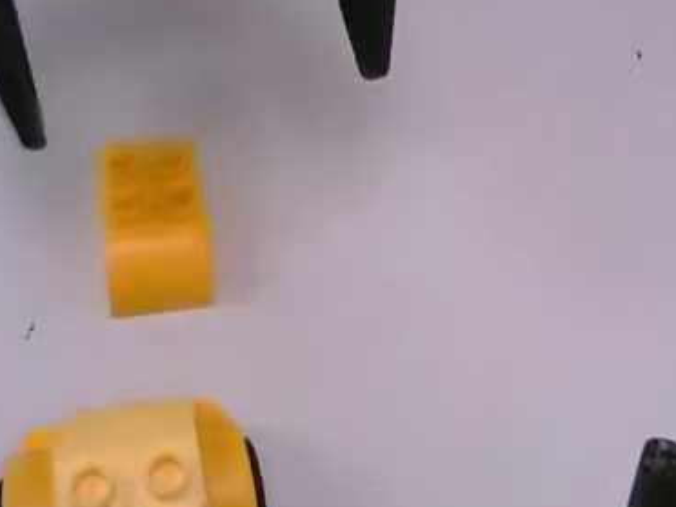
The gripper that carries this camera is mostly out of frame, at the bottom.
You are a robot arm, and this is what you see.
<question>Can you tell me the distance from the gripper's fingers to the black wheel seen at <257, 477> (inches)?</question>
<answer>around 3.3 in</answer>
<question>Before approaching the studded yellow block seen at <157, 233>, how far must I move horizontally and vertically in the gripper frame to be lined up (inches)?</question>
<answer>left by 1.5 in, down by 0.9 in</answer>
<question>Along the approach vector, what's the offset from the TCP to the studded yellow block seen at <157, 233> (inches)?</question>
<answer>around 4.6 in</answer>
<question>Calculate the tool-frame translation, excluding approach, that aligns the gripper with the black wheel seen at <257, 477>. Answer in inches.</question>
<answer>left by 0.3 in, down by 2.3 in</answer>
